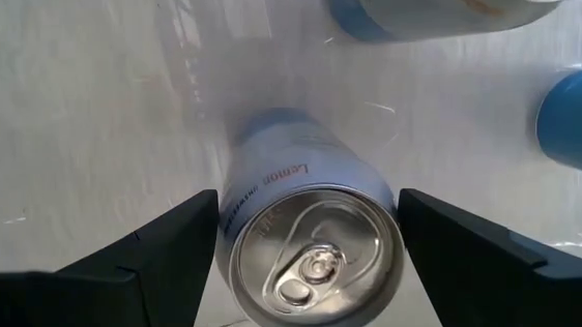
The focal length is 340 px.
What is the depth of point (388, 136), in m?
0.224
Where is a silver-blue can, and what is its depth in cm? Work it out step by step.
Location: (572, 110)
Edges: (571, 75), (571, 165)
Apparent size = 165 − 75 = 90 px
True size ≈ 5.9 cm
Distance = focal length × true size / apparent size = 340 × 5.9 / 90 = 22.3 cm
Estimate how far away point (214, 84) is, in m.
0.207
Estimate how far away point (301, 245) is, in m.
0.098
